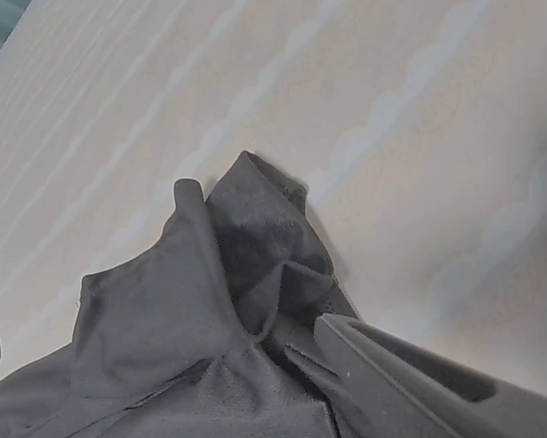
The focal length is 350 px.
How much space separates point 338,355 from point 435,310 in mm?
71

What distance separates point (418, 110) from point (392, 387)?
131 millimetres

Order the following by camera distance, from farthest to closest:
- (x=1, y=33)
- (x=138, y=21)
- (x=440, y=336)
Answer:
(x=1, y=33), (x=138, y=21), (x=440, y=336)

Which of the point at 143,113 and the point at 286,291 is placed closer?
the point at 286,291

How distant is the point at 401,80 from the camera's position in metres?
0.172

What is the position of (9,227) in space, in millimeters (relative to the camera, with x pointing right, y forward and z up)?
(-347, 381, -25)

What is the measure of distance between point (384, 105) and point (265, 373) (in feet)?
0.444

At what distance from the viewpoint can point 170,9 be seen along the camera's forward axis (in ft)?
0.973

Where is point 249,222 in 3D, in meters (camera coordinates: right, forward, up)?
(-0.012, 0.179, -0.002)

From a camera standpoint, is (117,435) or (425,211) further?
(117,435)

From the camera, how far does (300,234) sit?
17.4 cm

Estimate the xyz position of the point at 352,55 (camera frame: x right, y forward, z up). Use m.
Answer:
(0.048, 0.188, 0.088)

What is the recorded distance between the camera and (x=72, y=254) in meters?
0.282

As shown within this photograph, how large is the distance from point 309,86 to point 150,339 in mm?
165

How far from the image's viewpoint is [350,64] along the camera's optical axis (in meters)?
0.188

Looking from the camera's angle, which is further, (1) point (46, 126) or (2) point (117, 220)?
(1) point (46, 126)

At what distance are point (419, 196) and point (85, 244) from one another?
256 millimetres

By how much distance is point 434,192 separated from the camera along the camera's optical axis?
0.156 m

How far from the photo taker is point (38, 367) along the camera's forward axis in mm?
255

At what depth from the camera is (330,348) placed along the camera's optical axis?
9.9 centimetres

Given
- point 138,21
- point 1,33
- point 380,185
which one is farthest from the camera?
point 1,33

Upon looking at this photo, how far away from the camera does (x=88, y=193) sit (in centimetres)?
29.2
